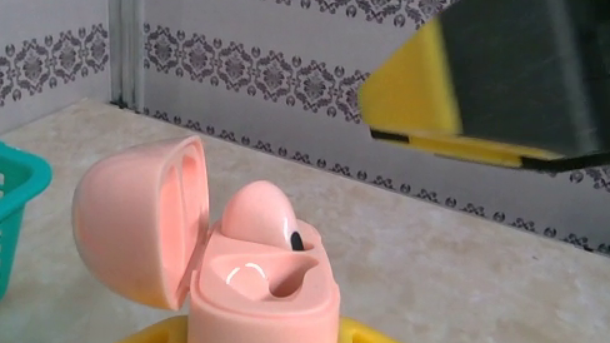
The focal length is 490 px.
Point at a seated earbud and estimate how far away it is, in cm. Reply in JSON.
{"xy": [258, 214], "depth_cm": 8.3}
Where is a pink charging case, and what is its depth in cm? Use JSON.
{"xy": [255, 273], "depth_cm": 7.3}
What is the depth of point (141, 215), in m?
0.063
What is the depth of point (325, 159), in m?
0.689
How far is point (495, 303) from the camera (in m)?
0.423
